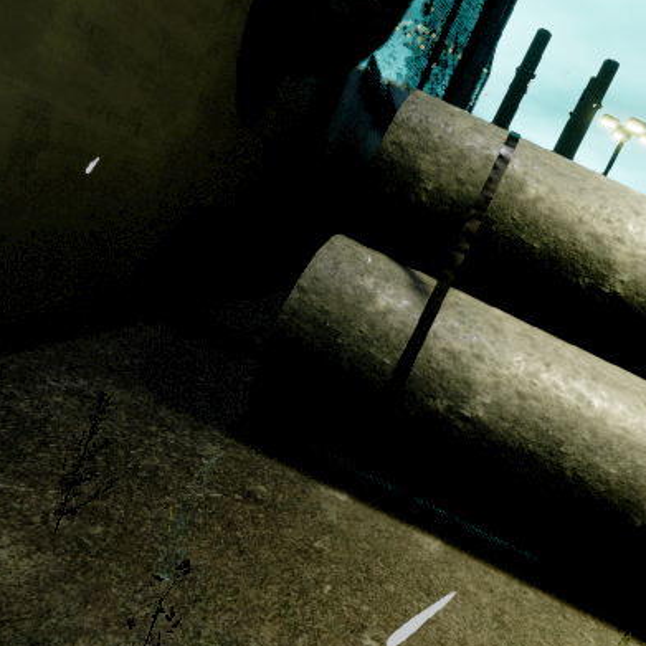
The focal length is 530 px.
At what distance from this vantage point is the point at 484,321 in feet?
15.5

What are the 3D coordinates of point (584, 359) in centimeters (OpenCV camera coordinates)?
(246, 35, 468)

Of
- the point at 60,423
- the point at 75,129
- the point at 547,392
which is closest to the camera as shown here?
the point at 60,423

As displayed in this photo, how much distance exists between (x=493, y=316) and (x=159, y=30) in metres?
3.97

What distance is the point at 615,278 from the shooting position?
15.8 ft

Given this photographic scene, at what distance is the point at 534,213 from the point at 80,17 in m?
4.07

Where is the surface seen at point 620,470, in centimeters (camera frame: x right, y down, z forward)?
(249, 123, 411)

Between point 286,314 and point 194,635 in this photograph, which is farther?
point 286,314

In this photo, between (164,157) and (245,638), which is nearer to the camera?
(245,638)

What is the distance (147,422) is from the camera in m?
4.52

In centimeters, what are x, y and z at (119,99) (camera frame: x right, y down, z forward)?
(-174, -195, 496)

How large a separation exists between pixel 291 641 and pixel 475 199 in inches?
158

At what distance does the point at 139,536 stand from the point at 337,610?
4.23ft

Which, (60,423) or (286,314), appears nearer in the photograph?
(60,423)

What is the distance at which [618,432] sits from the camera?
13.8ft

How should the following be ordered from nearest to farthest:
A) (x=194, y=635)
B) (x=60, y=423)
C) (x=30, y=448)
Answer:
(x=194, y=635)
(x=30, y=448)
(x=60, y=423)

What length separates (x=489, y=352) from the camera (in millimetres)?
4480

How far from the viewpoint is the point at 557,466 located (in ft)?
13.7

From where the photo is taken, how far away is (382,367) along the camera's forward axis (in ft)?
14.6

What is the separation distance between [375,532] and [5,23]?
440 cm

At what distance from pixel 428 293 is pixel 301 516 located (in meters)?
2.24

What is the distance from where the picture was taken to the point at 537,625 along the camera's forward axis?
387cm

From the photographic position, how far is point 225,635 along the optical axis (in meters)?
2.80
